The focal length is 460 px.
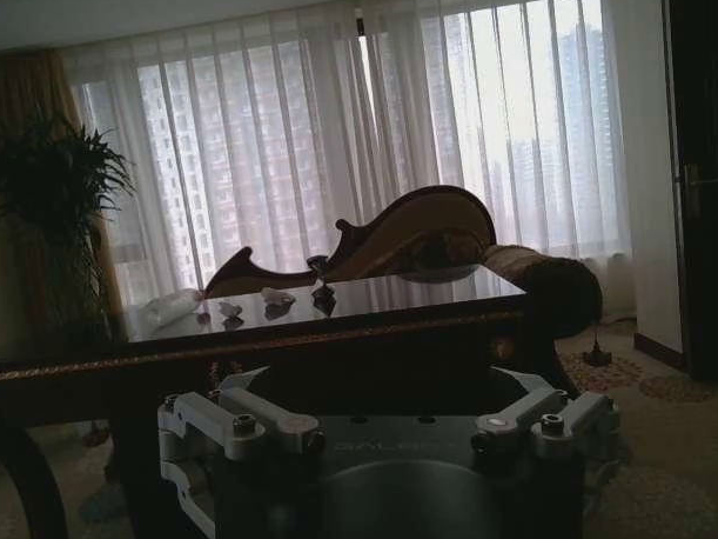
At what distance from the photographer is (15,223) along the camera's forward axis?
304.3cm

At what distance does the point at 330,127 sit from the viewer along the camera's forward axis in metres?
3.06

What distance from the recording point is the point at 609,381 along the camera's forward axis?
2252 millimetres

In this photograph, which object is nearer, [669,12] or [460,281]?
[460,281]

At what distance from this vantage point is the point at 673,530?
4.228 feet

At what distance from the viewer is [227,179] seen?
3.12m

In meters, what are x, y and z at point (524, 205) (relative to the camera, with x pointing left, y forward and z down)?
(-1.111, 3.069, -0.431)

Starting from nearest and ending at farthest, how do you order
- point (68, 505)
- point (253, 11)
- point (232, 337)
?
1. point (232, 337)
2. point (68, 505)
3. point (253, 11)

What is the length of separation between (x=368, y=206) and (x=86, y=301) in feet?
5.88

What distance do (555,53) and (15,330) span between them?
3.96 metres

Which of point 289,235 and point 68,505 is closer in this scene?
point 68,505

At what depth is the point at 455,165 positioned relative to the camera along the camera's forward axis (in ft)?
10.07

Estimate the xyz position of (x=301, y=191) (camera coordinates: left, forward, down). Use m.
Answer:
(0.389, 3.118, -0.532)

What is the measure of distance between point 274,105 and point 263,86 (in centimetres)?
14.0

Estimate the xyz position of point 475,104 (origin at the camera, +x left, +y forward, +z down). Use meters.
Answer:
(-0.767, 3.012, -1.089)

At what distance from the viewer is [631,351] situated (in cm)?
257.3

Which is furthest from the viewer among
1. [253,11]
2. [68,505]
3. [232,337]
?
[253,11]

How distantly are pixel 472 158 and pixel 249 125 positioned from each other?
1510 millimetres

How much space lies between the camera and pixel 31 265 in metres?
3.07

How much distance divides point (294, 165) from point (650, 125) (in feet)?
6.74

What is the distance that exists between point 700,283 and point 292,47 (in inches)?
105.49

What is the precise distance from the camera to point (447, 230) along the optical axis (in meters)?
2.26

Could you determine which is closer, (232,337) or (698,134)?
(232,337)
